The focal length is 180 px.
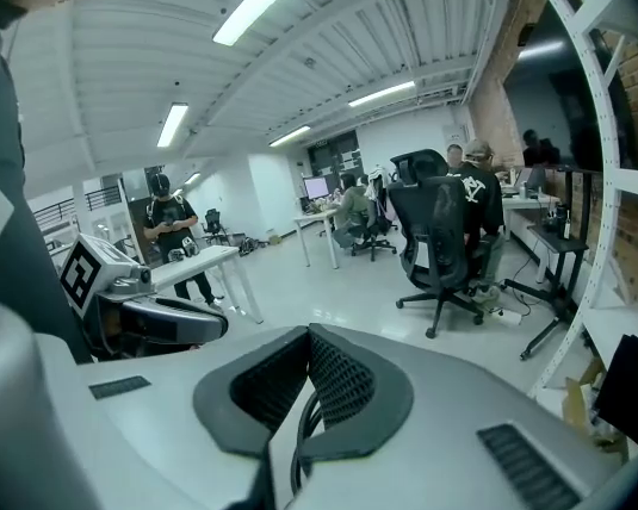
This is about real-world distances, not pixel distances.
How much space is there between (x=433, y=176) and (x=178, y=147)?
477.2 cm

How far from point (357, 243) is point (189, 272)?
2.14m

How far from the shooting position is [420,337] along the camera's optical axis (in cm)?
113.6

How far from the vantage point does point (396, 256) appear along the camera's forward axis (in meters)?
2.40

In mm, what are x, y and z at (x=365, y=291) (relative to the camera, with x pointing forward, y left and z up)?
(1835, -476, -377)

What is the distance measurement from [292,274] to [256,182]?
2.92 metres

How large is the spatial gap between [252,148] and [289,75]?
2.41 metres

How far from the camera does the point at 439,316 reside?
1.14 metres

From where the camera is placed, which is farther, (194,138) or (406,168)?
(194,138)

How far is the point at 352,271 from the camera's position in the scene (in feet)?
7.60

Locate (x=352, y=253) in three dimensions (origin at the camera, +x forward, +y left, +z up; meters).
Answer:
(2.749, -0.510, 0.023)

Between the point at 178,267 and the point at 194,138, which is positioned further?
the point at 194,138

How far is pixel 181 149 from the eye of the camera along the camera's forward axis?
308.1 centimetres

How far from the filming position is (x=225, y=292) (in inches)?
92.63

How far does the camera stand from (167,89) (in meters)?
1.30

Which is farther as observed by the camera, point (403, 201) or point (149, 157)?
point (149, 157)

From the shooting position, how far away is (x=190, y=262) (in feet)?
4.19

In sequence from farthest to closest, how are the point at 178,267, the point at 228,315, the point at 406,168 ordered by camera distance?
the point at 228,315 → the point at 178,267 → the point at 406,168

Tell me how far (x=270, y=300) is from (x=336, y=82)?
3.71 metres

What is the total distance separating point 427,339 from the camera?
1107 millimetres

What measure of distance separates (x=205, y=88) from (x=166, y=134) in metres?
0.89

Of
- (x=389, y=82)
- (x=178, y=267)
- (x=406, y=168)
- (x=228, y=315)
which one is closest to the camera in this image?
(x=406, y=168)

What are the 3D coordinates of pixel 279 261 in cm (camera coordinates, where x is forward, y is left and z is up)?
(322.5, 71.0, -12.5)
